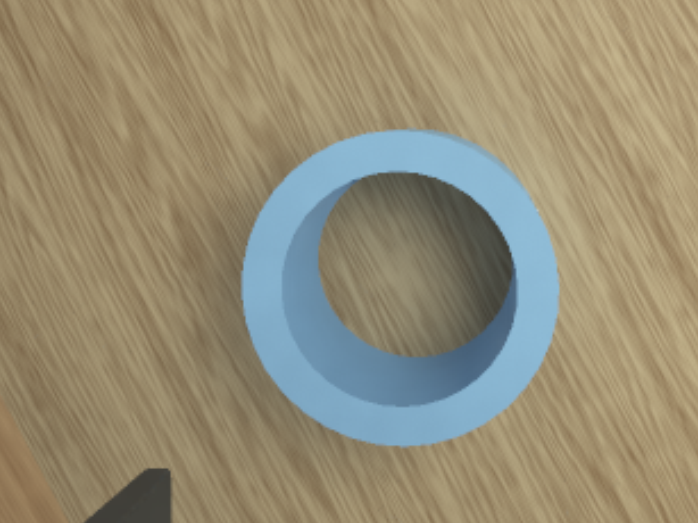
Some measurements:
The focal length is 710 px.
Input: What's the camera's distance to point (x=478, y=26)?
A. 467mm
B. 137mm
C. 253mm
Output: C
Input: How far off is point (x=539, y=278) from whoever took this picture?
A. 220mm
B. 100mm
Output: A
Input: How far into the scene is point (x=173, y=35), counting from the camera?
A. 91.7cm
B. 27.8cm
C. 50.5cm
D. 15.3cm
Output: B
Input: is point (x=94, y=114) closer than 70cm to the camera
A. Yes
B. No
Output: A
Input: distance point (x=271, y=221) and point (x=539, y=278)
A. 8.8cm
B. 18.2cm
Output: A
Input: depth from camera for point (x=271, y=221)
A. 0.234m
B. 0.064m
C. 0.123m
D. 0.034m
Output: A
